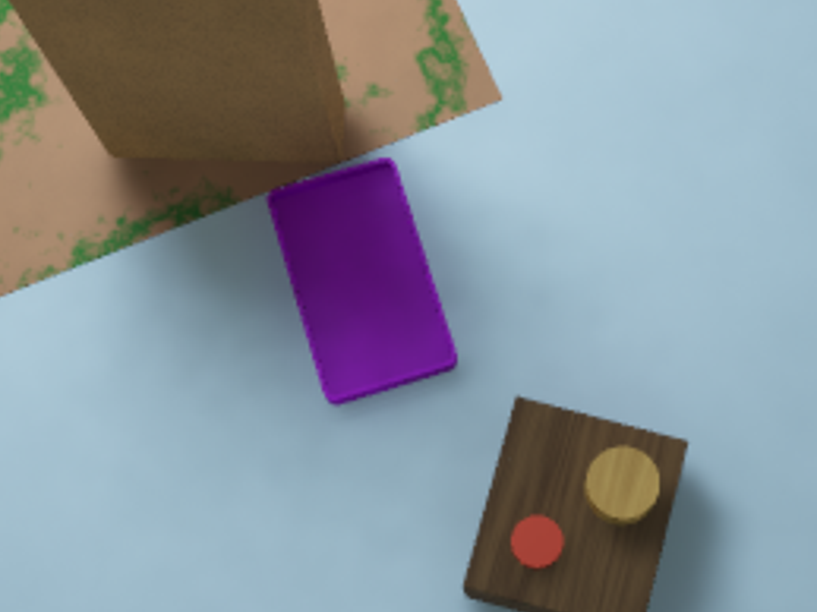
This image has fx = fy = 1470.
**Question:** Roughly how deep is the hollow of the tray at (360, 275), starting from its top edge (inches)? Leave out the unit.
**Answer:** 0.4

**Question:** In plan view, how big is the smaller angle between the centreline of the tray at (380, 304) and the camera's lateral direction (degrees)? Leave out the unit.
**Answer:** 74

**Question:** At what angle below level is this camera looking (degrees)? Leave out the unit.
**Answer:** 71

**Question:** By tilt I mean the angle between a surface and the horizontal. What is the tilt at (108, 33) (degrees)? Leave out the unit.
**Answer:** 90

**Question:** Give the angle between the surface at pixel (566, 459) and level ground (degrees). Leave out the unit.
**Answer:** 0

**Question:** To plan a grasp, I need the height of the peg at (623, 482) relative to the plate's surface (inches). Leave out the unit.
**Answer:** 0.8

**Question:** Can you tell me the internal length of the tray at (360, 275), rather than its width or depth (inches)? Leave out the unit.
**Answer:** 5.3

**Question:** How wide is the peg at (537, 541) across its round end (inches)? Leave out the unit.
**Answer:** 1.1

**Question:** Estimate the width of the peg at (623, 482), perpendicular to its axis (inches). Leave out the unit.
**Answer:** 1.6

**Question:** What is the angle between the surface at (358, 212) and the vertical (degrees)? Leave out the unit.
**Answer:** 90

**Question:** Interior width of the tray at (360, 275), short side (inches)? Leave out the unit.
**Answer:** 3.0

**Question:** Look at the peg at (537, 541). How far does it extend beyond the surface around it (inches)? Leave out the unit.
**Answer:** 0.3

